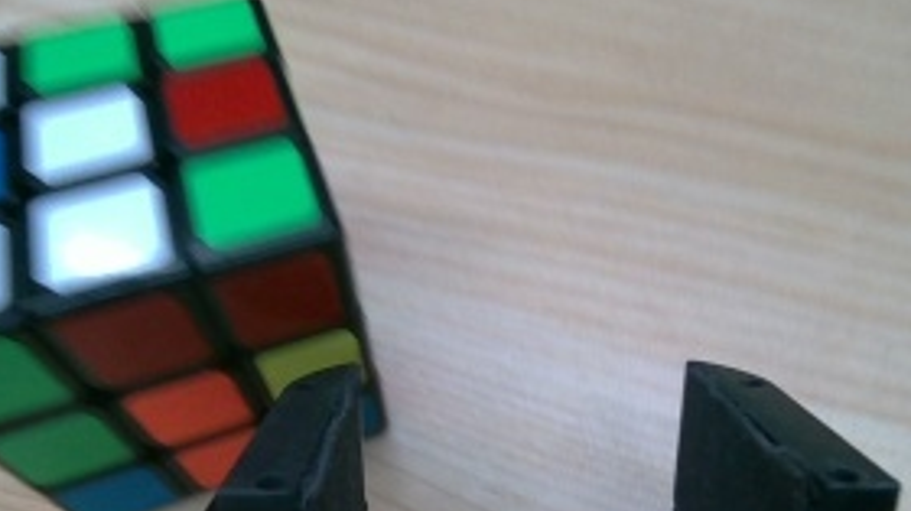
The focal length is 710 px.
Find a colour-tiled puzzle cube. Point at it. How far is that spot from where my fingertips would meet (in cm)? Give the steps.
Where the fingertips would meet: at (516, 405), depth ≈ 11.2 cm
Colour-tiled puzzle cube: at (105, 291), depth ≈ 8.3 cm
Ahead = object depth − fingertip depth = 8.3 − 11.2 = -2.9 cm
Right of the fingertips ≈ -5.1 cm
Down from the fingertips ≈ -1.5 cm
Distance = √(ahead² + right² + down²) = √((-2.9)² + (-5.1)² + (-1.5)²) = 6.1 cm
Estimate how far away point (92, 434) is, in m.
0.103
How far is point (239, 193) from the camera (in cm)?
9.0
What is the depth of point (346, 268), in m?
0.094
